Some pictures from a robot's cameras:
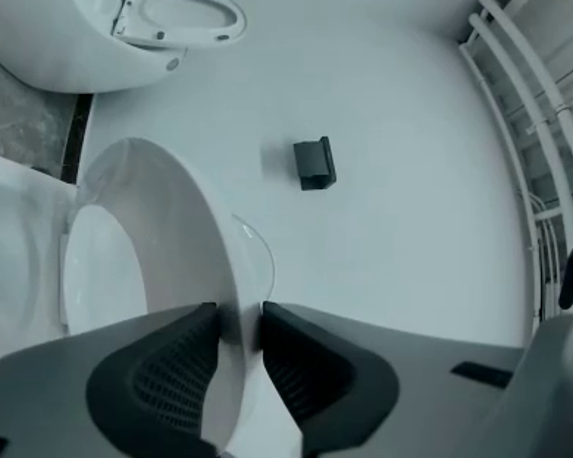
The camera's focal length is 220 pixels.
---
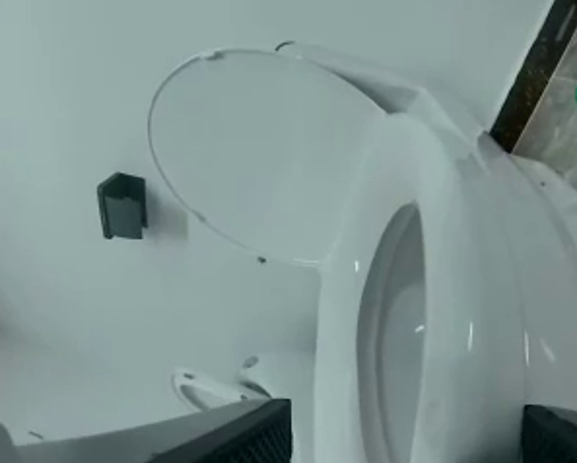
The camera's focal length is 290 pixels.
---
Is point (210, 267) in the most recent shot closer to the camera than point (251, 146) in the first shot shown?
no

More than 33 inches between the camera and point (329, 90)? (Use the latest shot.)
no

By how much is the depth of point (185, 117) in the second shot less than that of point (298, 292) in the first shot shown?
10.6 inches

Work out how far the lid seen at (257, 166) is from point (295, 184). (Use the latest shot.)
roughly 2.8 inches

